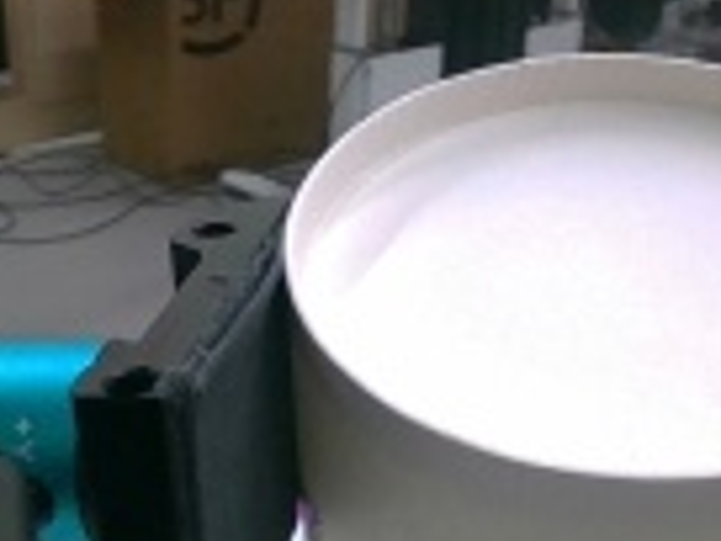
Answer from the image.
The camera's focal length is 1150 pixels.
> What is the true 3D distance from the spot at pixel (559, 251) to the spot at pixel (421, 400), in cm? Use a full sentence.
The Euclidean distance from the spot at pixel (559, 251) to the spot at pixel (421, 400) measures 2.1 centimetres.
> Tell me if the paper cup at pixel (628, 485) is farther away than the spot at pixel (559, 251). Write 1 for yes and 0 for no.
0
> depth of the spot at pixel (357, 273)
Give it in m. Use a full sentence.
Measured from the camera, the spot at pixel (357, 273) is 0.096 metres away.
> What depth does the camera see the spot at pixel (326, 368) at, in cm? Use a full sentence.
The depth of the spot at pixel (326, 368) is 8.6 centimetres.
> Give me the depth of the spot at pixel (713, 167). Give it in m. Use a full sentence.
The distance from the camera to the spot at pixel (713, 167) is 0.108 metres.
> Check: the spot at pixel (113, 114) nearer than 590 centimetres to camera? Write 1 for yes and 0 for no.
1
